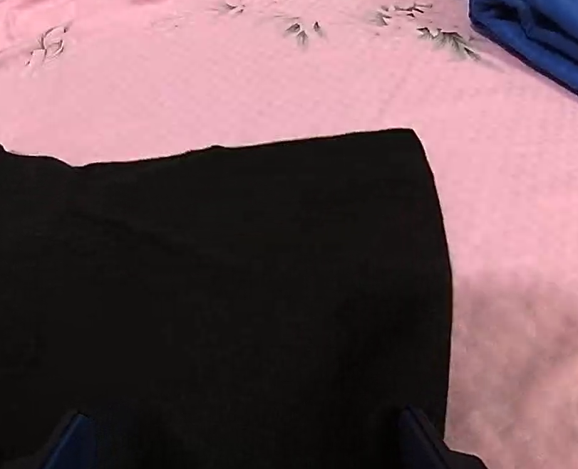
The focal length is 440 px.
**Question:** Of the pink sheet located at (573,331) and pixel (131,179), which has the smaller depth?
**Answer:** The pink sheet located at (573,331) sits closer.

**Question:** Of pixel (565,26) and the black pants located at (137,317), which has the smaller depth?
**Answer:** The black pants located at (137,317) sits closer.

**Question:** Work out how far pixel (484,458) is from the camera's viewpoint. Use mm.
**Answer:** Roughly 119 mm from the viewpoint.

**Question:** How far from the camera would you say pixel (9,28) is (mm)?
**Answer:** Depth: 377 mm.

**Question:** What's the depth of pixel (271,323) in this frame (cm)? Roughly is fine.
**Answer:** Roughly 15 cm from the viewpoint.

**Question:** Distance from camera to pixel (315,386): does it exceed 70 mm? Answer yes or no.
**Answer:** yes

